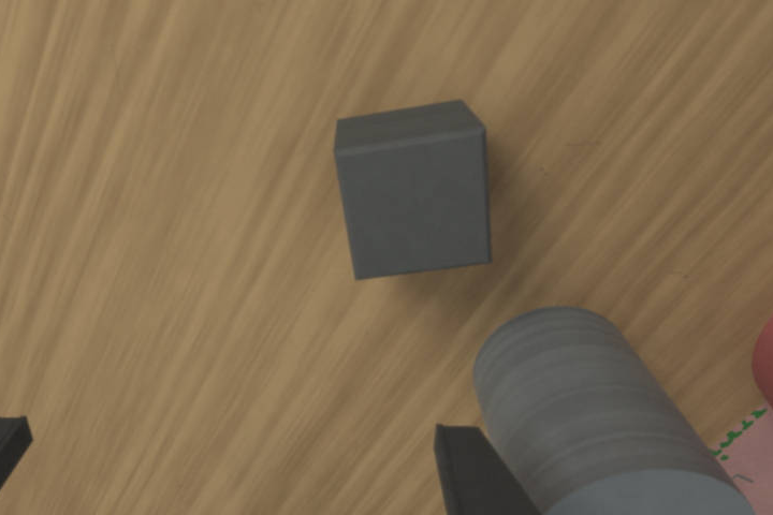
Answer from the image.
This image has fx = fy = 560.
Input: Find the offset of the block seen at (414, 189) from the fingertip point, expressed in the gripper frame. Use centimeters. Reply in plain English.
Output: Roughly 3.9 cm to the right, 4.2 cm up and 3.2 cm forward.
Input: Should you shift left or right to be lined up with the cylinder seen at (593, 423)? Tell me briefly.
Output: Right, that's it.
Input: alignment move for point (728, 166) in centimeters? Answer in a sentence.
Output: The move is 12.8 cm to the right and 3.8 cm up.
